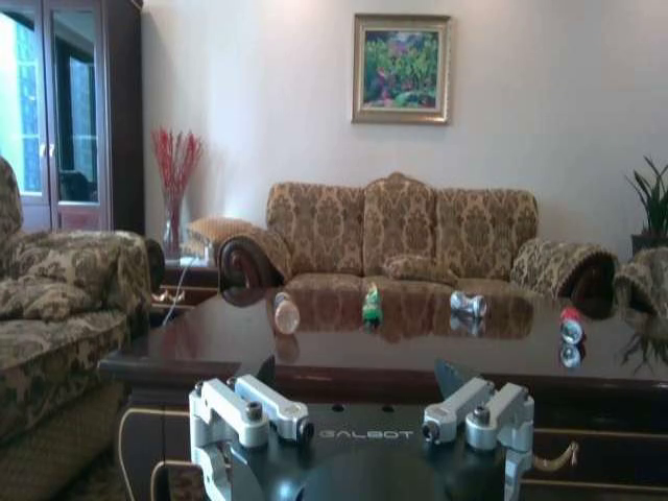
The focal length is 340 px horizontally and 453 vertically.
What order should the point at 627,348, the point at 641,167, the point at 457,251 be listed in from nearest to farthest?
the point at 627,348 → the point at 457,251 → the point at 641,167

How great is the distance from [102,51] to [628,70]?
412.7 cm

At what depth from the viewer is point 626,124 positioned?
109.08 inches

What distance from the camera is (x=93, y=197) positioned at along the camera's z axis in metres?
2.617

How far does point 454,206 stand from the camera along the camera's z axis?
2577 mm

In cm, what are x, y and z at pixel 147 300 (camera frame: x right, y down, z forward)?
(-87.1, 16.5, 153.1)

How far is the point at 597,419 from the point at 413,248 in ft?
5.942

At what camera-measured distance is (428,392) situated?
741 millimetres

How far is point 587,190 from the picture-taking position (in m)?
2.812

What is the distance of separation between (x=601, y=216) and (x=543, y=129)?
734 mm

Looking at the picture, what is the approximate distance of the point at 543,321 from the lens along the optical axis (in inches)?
43.86

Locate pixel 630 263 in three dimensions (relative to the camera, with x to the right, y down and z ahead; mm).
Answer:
(1518, 47, 1747)

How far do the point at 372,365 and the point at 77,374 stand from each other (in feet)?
3.328

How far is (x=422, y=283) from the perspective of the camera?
2.078 m

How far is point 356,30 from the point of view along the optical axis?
111.26 inches

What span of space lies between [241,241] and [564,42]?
2.829 metres

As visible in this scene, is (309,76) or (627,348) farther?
(309,76)

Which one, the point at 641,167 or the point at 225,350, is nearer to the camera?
the point at 225,350

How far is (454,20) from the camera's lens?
9.173ft

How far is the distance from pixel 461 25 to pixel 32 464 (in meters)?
3.252

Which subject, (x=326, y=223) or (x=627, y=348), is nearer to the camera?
(x=627, y=348)

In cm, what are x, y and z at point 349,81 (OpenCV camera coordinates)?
(8.6, -107.7, 285.9)

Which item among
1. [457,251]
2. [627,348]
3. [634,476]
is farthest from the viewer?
[457,251]
